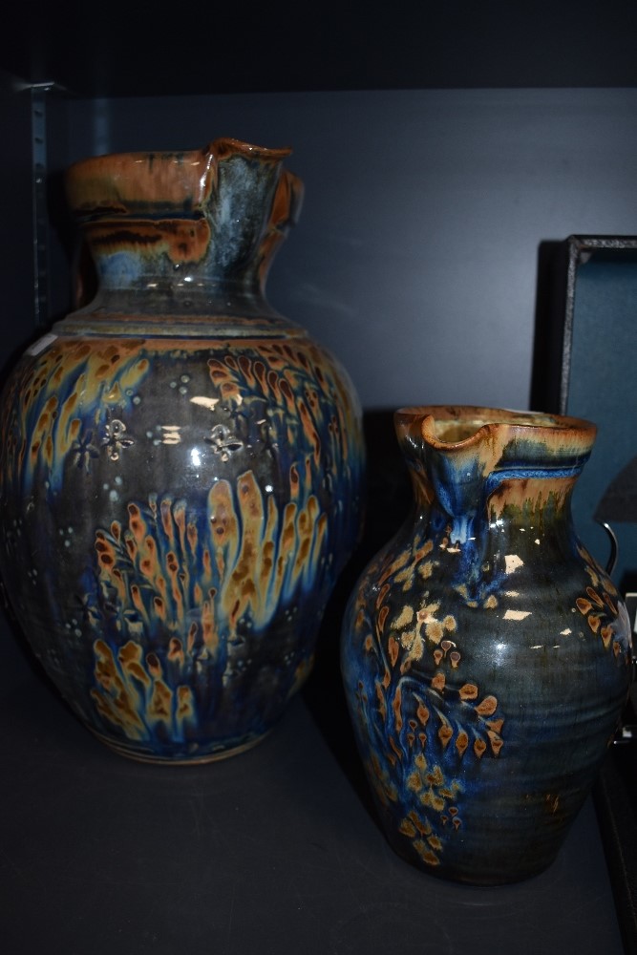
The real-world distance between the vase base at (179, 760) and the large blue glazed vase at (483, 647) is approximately 247 mm.
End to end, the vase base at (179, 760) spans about 103 mm.
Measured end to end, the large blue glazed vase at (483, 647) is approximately 238 mm.
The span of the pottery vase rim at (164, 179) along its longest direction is 130 mm.
